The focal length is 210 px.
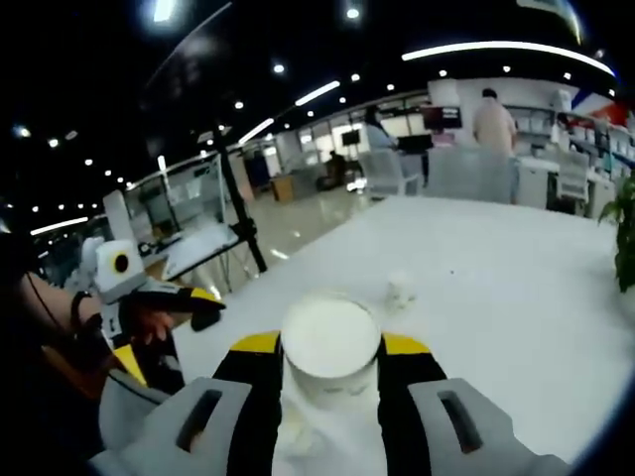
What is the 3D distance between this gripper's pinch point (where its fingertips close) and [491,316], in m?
0.340

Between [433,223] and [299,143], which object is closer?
[433,223]

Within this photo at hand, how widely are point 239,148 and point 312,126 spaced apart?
217.2 centimetres

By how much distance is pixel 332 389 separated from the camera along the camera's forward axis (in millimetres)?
94

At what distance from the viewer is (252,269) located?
275.5cm

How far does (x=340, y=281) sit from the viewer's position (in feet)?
1.730

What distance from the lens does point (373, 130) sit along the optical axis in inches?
90.71

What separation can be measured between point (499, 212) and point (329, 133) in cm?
570.7

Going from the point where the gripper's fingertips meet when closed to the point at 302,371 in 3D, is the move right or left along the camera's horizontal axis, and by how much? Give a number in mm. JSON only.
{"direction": "left", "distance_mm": 24}

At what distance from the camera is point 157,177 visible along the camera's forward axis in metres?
4.188

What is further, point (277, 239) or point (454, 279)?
point (277, 239)

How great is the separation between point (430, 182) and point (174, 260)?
117.5cm

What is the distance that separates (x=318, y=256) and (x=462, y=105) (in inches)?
197.39

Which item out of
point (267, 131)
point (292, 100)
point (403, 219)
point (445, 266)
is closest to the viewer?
point (445, 266)

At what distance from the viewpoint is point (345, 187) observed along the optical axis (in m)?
5.349

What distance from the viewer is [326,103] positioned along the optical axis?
508.8cm

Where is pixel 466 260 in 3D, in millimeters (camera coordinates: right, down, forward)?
(357, 48, 460)

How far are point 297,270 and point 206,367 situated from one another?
38.3 centimetres

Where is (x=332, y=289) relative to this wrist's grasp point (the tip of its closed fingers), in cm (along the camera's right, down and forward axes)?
(-0.1, 6.0, 37.6)

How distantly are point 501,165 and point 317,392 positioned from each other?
108.1 cm

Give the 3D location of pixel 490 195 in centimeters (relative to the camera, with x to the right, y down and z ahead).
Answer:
(75.7, -21.5, 75.6)

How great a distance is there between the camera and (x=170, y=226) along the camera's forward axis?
15.515 ft

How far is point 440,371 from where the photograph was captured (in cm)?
6.8

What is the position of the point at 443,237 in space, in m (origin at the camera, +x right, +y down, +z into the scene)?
(0.362, -0.013, 0.599)

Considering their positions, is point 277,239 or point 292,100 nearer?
point 277,239

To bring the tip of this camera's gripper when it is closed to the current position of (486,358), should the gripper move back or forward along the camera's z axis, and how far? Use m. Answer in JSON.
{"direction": "forward", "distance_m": 0.092}

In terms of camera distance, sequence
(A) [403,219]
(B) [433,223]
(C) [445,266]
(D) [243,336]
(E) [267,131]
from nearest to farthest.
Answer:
1. (D) [243,336]
2. (C) [445,266]
3. (B) [433,223]
4. (A) [403,219]
5. (E) [267,131]
